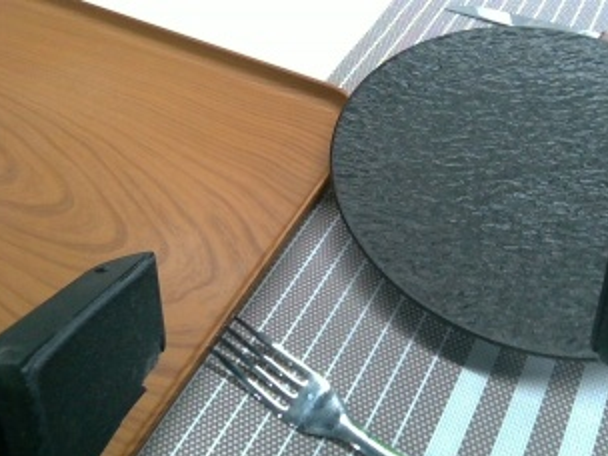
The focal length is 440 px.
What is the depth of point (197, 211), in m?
0.238
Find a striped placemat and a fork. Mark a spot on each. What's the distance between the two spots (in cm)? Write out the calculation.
Striped placemat: at (501, 399), depth ~ 18.3 cm
Fork: at (313, 397), depth ~ 18.6 cm
Offset across the image ~ 7.9 cm
Depth offset = 18.6 - 18.3 = 0.3 cm
Total distance = sqrt(offset across the image**2 + depth offset**2) = sqrt(7.9**2 + 0.3**2) = 7.9 cm
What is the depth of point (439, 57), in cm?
26.6
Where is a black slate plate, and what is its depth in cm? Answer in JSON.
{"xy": [553, 181], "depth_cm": 22.6}
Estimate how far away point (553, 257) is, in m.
0.203
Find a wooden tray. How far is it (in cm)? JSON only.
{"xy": [63, 171], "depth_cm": 25.9}
